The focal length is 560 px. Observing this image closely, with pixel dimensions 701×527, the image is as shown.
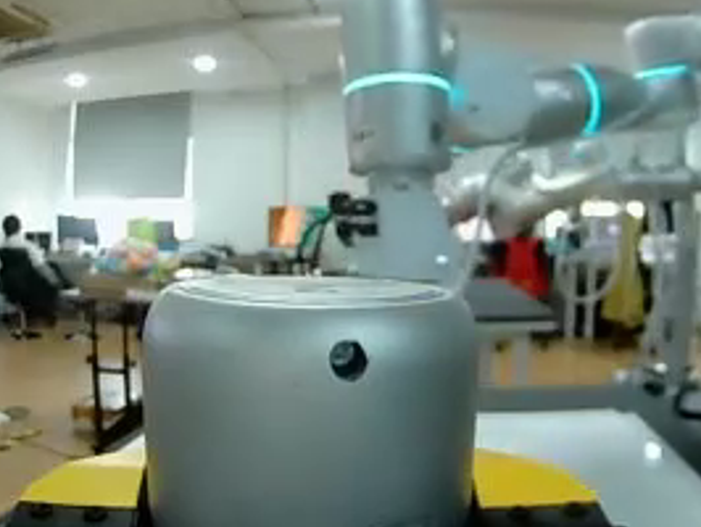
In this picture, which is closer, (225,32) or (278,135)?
(225,32)

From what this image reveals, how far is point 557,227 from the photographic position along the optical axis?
14.703 feet

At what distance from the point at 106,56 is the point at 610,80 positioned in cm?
453.5

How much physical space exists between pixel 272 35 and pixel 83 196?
2507mm

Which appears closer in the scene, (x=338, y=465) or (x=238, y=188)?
(x=338, y=465)

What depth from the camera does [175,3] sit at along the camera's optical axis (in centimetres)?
353.8

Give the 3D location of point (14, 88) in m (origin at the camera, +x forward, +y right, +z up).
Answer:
(4.601, -3.316, 1.681)

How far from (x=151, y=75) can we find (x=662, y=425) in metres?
5.030

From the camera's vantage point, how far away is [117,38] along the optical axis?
13.087ft

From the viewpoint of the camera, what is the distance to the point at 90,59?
13.803ft

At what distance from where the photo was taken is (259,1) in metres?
3.630

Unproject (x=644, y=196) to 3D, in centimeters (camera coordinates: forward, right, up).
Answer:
(188.6, 110.8, 23.0)

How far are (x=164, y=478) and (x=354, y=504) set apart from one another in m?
0.028

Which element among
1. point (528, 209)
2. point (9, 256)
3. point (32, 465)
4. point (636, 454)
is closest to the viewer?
point (636, 454)

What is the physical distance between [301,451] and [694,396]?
237.3 centimetres

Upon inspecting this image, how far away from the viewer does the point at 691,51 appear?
63.9cm

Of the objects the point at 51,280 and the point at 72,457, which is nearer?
the point at 72,457

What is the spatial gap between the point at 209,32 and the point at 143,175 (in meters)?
1.628

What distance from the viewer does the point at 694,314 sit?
2075mm

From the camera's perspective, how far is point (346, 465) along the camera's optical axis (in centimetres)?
6.9

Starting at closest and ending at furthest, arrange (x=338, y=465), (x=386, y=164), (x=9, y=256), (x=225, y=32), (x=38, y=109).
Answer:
(x=338, y=465) → (x=386, y=164) → (x=225, y=32) → (x=9, y=256) → (x=38, y=109)

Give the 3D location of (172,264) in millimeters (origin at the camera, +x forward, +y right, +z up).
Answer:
(2532, -832, -14)

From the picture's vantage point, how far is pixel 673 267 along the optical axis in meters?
2.103
